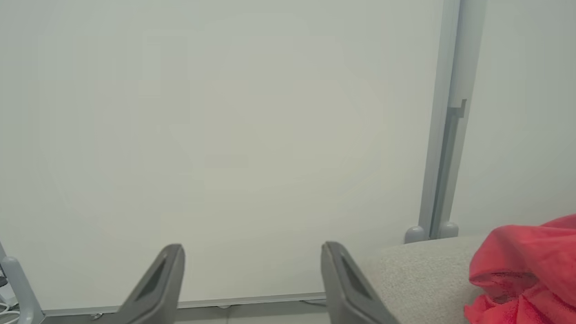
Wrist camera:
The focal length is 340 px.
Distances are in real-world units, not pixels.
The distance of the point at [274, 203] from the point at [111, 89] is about 39.1 cm.
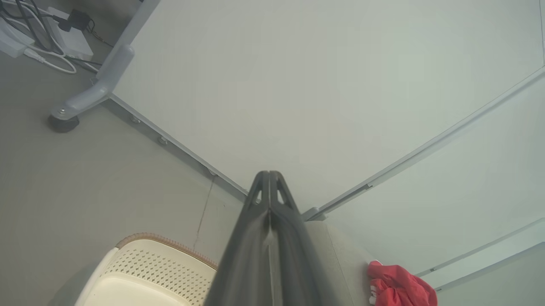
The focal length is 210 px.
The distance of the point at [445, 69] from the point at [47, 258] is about 115.5 cm.
